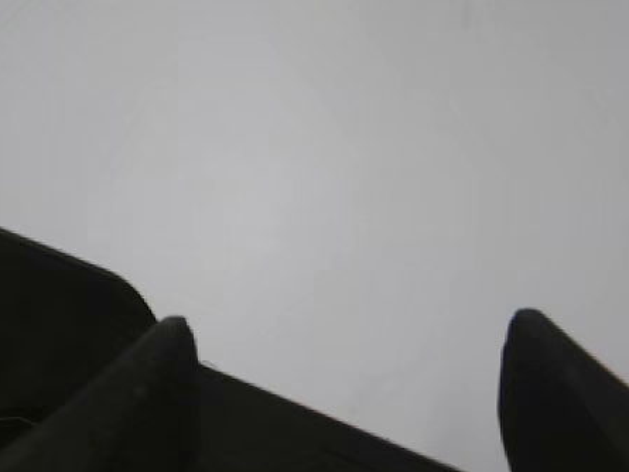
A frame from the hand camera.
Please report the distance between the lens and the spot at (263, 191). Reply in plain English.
Relative to the camera, the spot at (263, 191) sits at a depth of 35.0 cm.
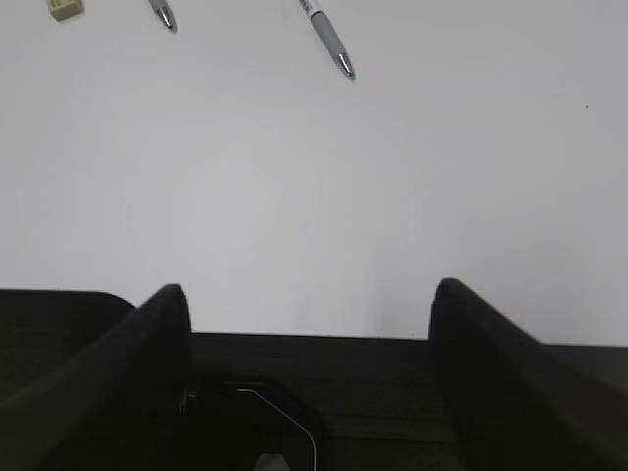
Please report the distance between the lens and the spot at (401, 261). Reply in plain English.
Relative to the camera, the spot at (401, 261) sits at a depth of 31.0 cm.
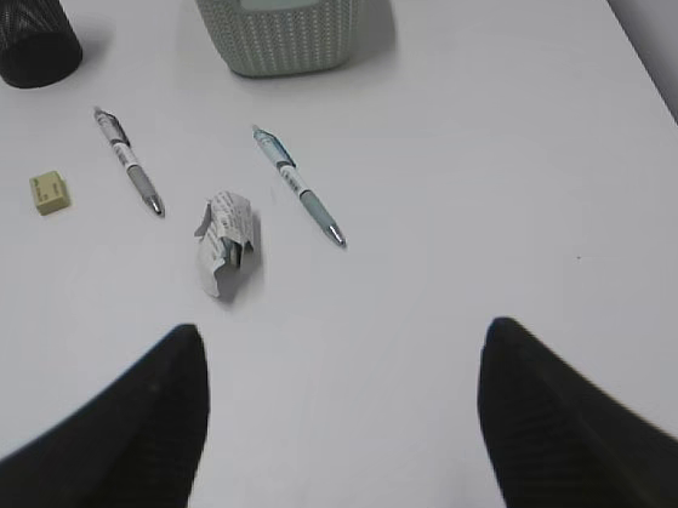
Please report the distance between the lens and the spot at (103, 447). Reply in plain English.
Relative to the camera, the spot at (103, 447) sits at a depth of 7.7 cm.
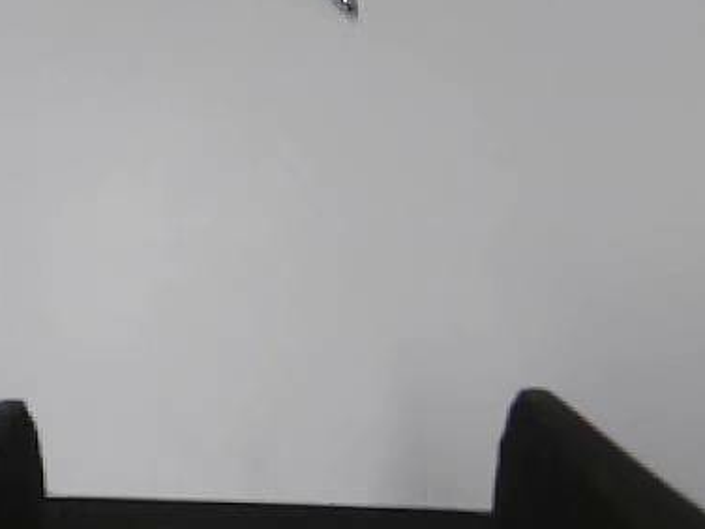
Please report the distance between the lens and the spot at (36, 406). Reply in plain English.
Relative to the camera, the spot at (36, 406) sits at a depth of 30.7 cm.
